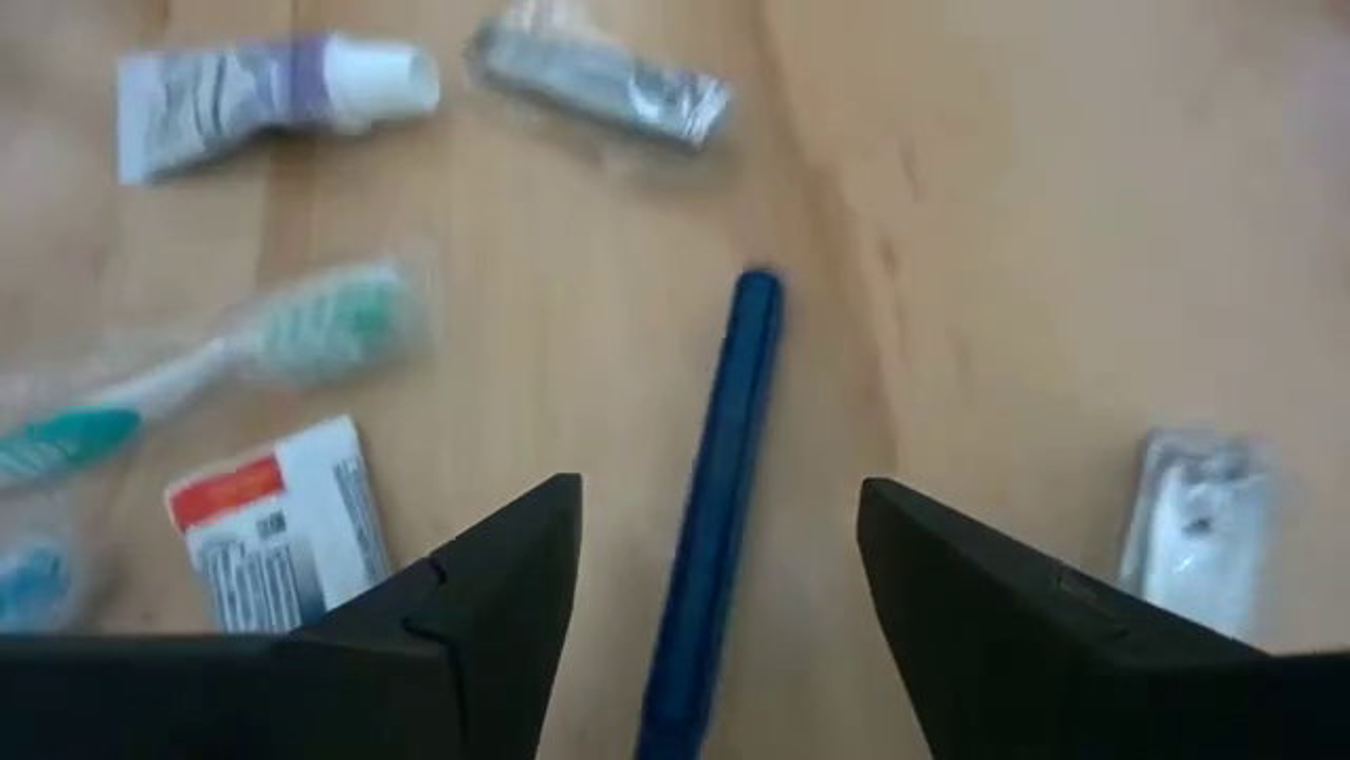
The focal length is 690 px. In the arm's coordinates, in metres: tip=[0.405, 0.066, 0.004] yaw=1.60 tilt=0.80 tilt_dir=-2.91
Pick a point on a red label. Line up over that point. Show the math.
Red label: at (226, 492)
Where the gripper would land: (743, 515)
Error right in the image: about -0.101 m
Error up in the image: about 0.007 m
Image right, in the arm's axes = (cos(yaw), sin(yaw)) = (cos(1.60), sin(1.60)) = (-0.029, 1.000)
Image up, in the arm's axes = (-sin(yaw), cos(yaw)) = (-1.000, -0.029)
Move = error right * image right + error up * image up = -0.101 * (-0.029, 1.000) + 0.007 * (-1.000, -0.029) = (-0.004, -0.101) m
Goal = tip + move = (0.405, 0.066) + (-0.004, -0.101) = (0.401, -0.035) m
Distance to move = sqrt((-0.004)^2 + (-0.101)^2) = 0.101 m
Lined up already (within 0.02 m)? 0.101 >= 0.02, so no
